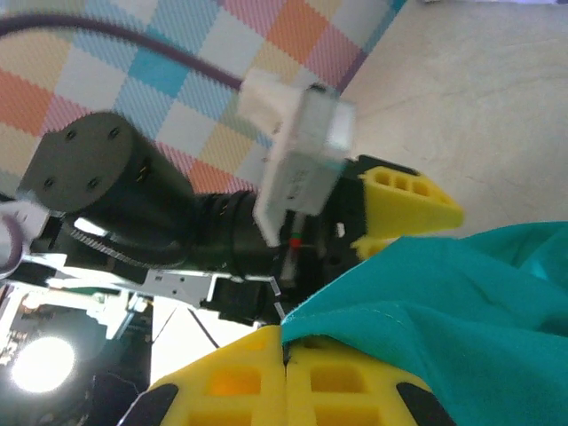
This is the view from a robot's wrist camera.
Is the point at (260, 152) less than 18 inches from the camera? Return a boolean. False
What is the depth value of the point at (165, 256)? 8.3 inches
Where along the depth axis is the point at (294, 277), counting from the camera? 7.3 inches
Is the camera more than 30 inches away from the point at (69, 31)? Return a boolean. False
